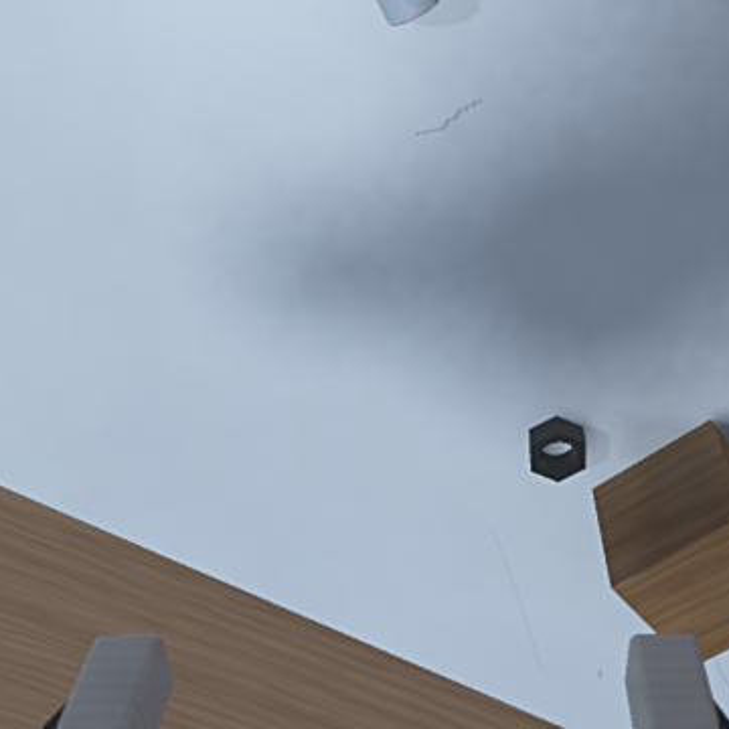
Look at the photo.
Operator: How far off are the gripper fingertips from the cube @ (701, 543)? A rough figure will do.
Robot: 9 centimeters
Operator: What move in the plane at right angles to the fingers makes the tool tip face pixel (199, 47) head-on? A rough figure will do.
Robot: left by 4 centimeters / up by 6 centimeters
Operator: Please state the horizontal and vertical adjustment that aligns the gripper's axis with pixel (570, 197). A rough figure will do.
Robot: right by 3 centimeters / up by 3 centimeters
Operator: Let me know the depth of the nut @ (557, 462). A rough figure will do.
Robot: 23 centimeters
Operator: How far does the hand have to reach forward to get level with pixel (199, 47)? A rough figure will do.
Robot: 9 centimeters
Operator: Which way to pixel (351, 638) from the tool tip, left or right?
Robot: left
